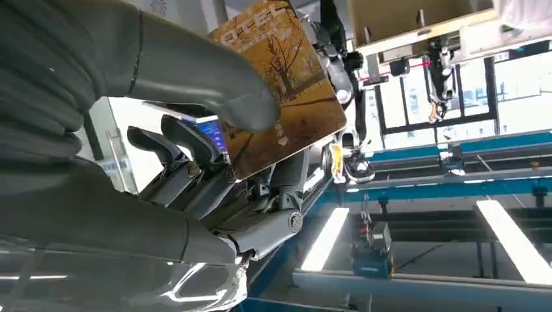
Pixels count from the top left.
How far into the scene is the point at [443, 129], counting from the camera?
Around 7.09 m.
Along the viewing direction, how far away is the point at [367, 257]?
Around 2.12 m.
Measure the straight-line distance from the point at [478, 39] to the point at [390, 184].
Straight line: 2.46 m.
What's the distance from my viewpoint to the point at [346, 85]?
The depth is 1.70 m.
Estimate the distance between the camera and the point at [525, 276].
Its depth is about 1.99 m.
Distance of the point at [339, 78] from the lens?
It's 1.70 m away.
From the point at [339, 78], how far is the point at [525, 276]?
Estimated: 1.95 m.
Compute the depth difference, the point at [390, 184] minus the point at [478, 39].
By about 2.03 m.
